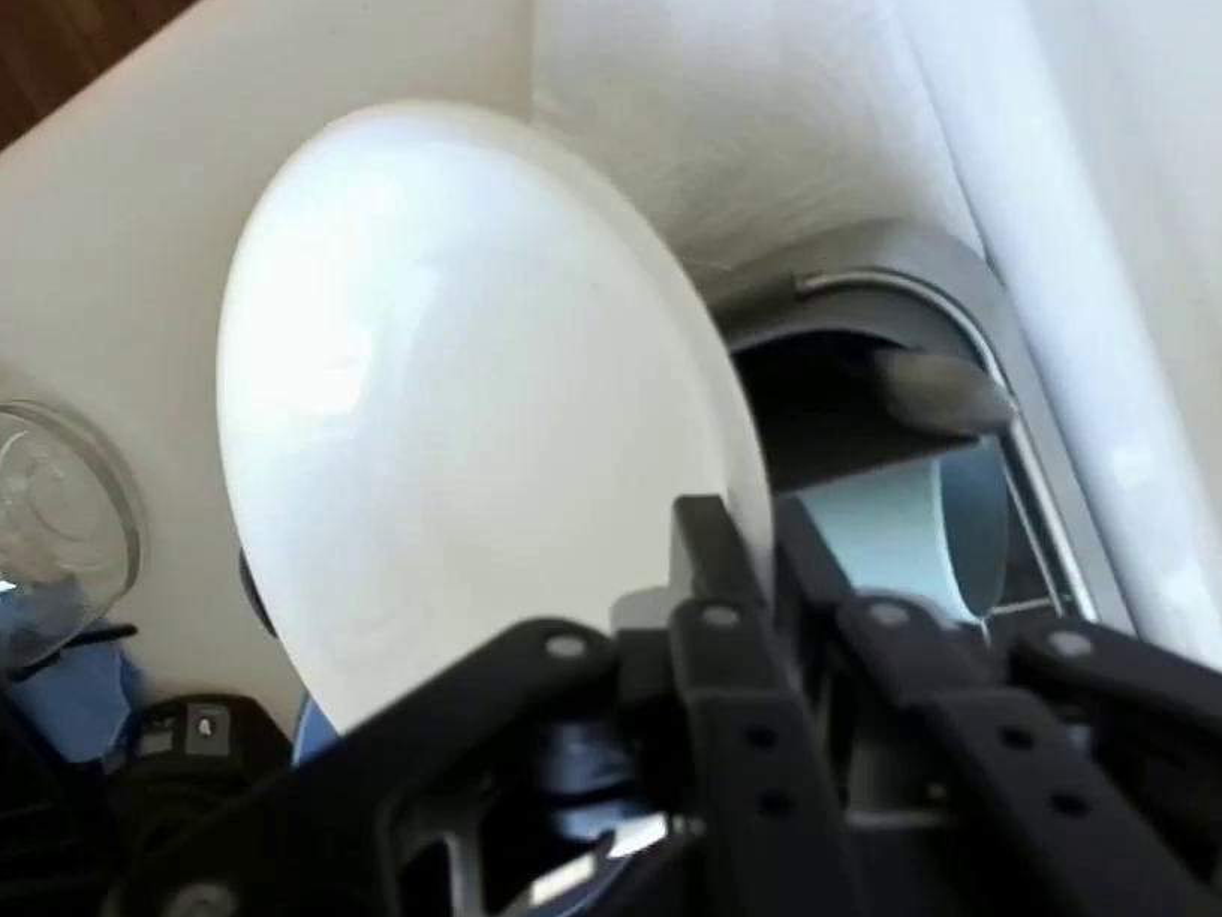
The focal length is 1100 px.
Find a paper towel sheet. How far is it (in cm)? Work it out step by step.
Position in the image: (728, 84)
Opposite edges: (535, 100), (913, 57)
Apparent size = √((913 − 535)² + (100 − 57)²) = 380 px
True size ≈ 15.2 cm
Distance = focal length × true size ÷ apparent size = 1100 × 15.2 ÷ 380 = 44.0 cm
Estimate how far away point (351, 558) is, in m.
0.258
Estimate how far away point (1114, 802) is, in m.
0.089
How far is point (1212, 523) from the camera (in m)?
0.449
